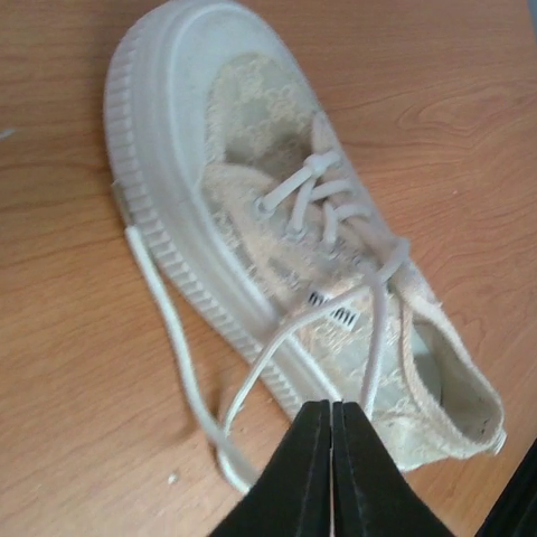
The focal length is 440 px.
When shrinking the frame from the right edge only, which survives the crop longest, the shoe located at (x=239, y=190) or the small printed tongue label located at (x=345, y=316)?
The shoe.
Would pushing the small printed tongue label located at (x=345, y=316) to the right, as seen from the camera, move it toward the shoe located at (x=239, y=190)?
No.
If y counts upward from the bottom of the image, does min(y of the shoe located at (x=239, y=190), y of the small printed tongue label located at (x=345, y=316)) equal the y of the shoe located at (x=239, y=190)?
No.
